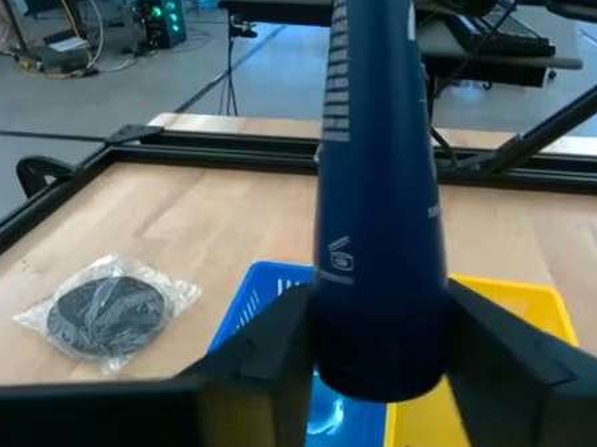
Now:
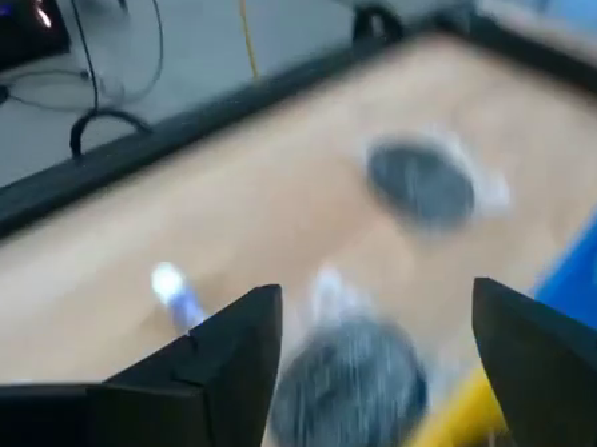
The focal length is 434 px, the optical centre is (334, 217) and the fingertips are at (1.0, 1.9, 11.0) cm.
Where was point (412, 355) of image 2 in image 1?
out of view
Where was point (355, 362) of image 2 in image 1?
out of view
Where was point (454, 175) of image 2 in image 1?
[145, 293]
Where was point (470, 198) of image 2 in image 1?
[162, 308]
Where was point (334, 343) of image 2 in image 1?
out of view
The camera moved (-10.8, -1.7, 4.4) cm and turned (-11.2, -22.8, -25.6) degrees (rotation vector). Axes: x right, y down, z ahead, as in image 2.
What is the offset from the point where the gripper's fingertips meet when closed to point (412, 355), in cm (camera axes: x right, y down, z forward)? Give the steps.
In image 1: out of view, so can't triangulate
Estimated depth ≈ 24.5 cm
Right of the camera = (x − centre x) × depth ÷ focal length = (412 − 334) × 24.5 ÷ 434 = 4.4 cm
Down from the camera = (y − centre y) × depth ÷ focal length = (355 − 217) × 24.5 ÷ 434 = 7.8 cm
From the fingertips = (right, down, depth) − fingertips = (4.4, 7.8, 24.5) − (1.0, 1.9, 11.0) = (3.4, 5.9, 13.5) cm
Between the fingers? no
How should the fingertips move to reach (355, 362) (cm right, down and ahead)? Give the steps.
In image 1: out of view, so can't triangulate
Estimated depth ≈ 23.9 cm
Right of the camera = (x − centre x) × depth ÷ focal length = (355 − 334) × 23.9 ÷ 434 = 1.2 cm
Down from the camera = (y − centre y) × depth ÷ focal length = (362 − 217) × 23.9 ÷ 434 = 8.0 cm
From the fingertips = (right, down, depth) − fingertips = (1.2, 8.0, 23.9) − (1.0, 1.9, 11.0) = (0.2, 6.1, 12.9) cm
Between the fingers? no
